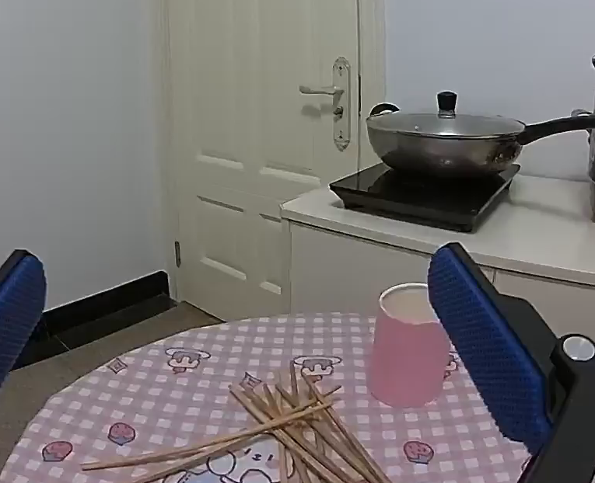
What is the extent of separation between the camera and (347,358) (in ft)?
1.85

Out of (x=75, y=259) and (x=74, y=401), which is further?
(x=75, y=259)

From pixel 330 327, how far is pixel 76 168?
1.35 meters

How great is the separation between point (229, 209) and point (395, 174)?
2.990 feet

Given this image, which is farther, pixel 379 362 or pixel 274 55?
pixel 274 55

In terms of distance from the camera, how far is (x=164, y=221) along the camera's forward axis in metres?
1.97

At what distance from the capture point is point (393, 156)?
33.34 inches

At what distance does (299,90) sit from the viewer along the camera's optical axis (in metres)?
1.32

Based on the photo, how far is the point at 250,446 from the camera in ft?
1.41

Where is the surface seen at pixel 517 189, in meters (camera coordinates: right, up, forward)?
(0.469, 0.085, 0.951)

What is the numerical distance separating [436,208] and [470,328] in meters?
0.67

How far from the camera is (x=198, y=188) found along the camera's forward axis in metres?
1.78

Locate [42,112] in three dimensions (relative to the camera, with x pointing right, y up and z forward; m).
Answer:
(-0.877, 0.413, 1.450)

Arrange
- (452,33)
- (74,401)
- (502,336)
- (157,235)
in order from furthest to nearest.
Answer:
(157,235)
(452,33)
(74,401)
(502,336)

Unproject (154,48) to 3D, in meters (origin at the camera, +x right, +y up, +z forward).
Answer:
(-0.554, 0.739, 1.701)

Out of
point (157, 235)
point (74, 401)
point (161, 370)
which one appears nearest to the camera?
point (74, 401)

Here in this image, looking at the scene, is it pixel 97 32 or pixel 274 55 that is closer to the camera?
pixel 274 55

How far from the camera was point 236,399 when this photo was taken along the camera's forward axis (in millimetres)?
494

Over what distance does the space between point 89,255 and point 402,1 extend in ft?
4.72

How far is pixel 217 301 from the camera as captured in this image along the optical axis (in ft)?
6.27

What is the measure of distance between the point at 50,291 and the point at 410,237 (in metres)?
1.45

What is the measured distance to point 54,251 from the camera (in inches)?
64.61

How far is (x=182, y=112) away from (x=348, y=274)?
1.16 m
